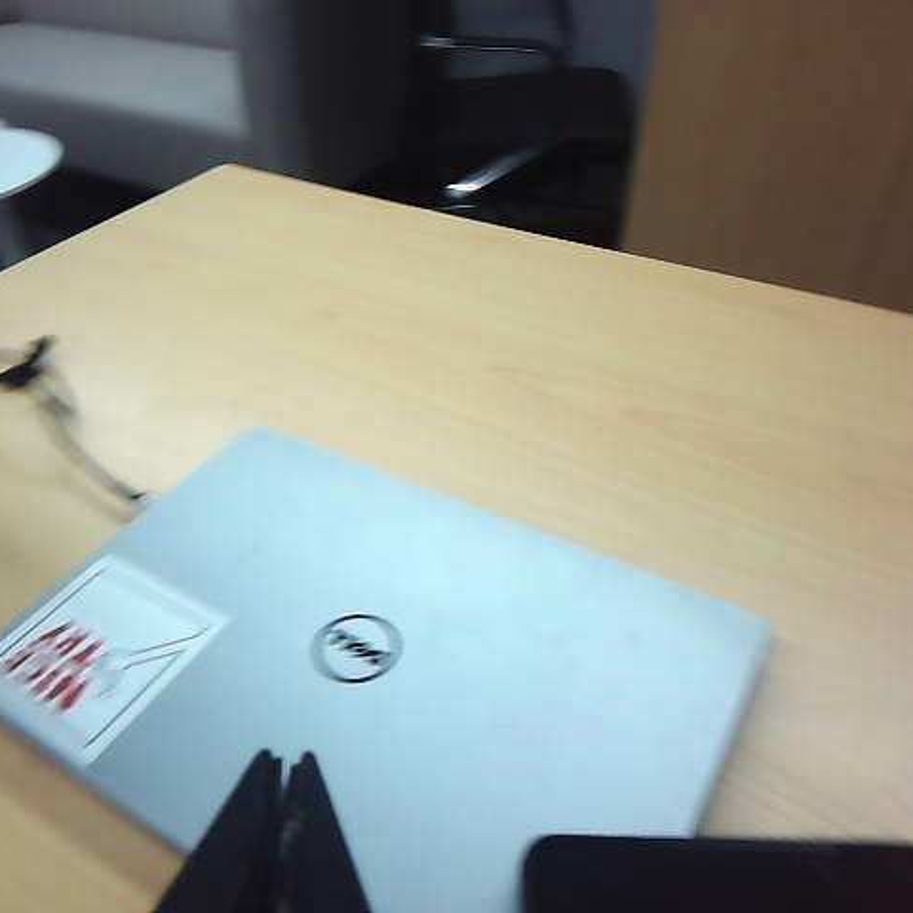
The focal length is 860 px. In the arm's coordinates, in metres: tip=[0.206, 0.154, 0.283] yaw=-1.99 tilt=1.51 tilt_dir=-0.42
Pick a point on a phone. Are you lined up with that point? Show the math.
Phone: pixel (738, 875)
Where the gripper would land if it went straight down: below the image
Offset right in the image ≈ 0.135 m
Offset up in the image ≈ 0.115 m
Image right, in the arm's axes = (cos(yaw), sin(yaw)) = (cos(-1.99), sin(-1.99)) = (-0.407, -0.913)
Image up, in the arm's axes = (-sin(yaw), cos(yaw)) = (0.913, -0.407)
Move = offset right · image right + offset up · image up = 0.135 · (-0.407, -0.913) + 0.115 · (0.913, -0.407) = (0.050, -0.170) m
Target = tip + move = (0.206, 0.154) + (0.050, -0.170) = (0.256, -0.016) m
Distance to move = √(0.050² + (-0.170)²) = 0.177 m
Lined up (within 0.02 m)? 0.177 ≥ 0.02, so no
